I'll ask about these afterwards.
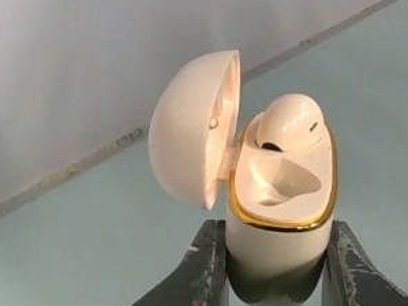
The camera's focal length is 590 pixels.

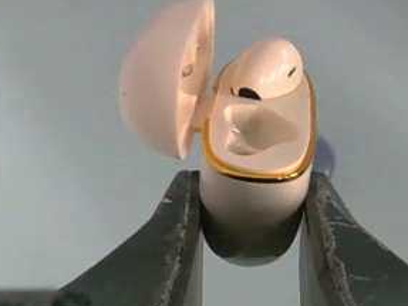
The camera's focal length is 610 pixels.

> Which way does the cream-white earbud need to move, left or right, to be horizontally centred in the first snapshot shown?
left
